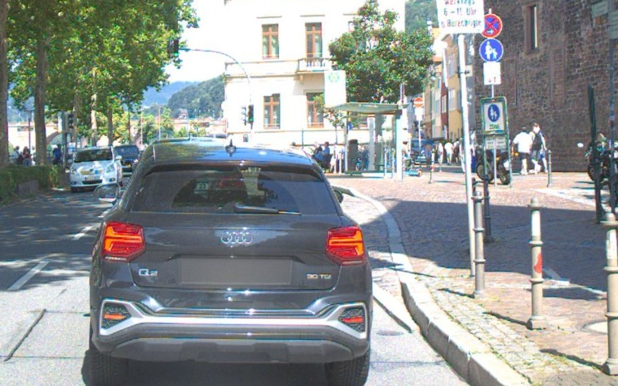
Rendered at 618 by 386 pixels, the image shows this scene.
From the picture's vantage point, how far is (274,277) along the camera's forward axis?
637cm

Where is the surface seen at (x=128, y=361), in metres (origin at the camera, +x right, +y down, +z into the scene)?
(-1.05, 0.94, 6.43)

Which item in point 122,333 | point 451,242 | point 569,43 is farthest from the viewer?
point 569,43

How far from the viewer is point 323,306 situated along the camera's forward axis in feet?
20.9

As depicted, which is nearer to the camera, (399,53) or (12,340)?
(12,340)

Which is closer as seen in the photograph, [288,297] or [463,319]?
[288,297]

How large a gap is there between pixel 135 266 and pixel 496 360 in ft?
7.96

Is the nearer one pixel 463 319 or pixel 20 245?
pixel 463 319

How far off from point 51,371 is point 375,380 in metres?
2.13

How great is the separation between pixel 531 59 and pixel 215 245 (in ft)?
148

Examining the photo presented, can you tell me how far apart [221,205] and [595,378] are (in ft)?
7.82

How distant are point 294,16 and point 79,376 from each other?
2489 inches

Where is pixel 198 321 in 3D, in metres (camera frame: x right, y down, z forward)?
(-0.63, 0.69, 6.29)

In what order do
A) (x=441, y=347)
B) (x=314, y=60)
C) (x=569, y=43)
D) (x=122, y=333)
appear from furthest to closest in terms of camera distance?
(x=314, y=60) > (x=569, y=43) > (x=441, y=347) > (x=122, y=333)

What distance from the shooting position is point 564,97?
46.6 metres

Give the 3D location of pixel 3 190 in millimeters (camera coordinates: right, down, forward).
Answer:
(-9287, -61, 33058)

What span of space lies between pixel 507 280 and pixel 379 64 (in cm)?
3249

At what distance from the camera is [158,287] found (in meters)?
6.36

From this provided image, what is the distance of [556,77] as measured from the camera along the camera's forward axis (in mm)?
47429

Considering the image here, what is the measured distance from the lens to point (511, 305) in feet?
30.0

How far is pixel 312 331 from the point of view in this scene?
642 cm

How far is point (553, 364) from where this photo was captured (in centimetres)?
696

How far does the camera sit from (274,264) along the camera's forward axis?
252 inches
